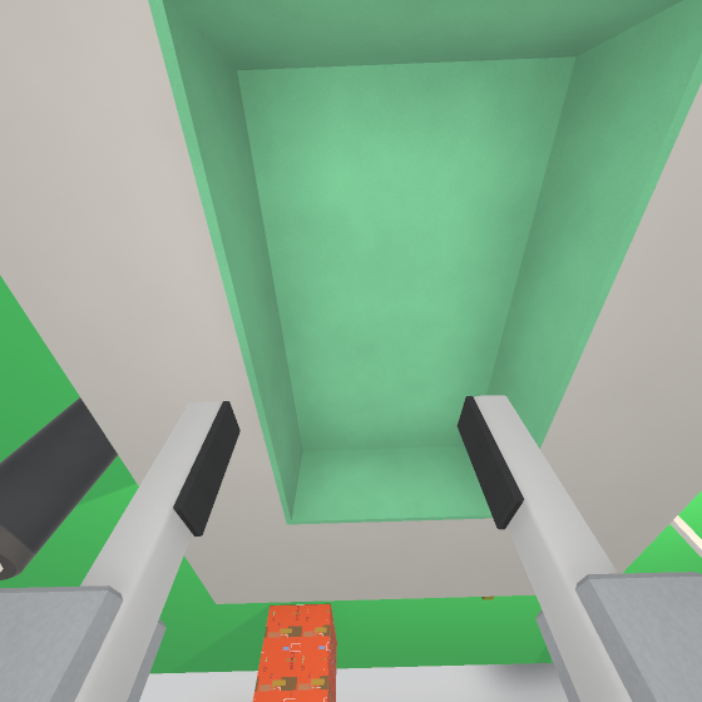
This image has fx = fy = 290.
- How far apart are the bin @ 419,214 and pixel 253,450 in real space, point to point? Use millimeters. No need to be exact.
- 202 mm.
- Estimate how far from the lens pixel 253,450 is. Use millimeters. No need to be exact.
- 229 mm.
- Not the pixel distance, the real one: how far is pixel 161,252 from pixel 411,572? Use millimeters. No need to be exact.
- 399 mm.
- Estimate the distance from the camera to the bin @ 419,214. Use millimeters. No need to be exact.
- 141 mm.
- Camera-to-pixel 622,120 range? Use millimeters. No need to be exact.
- 95 mm.
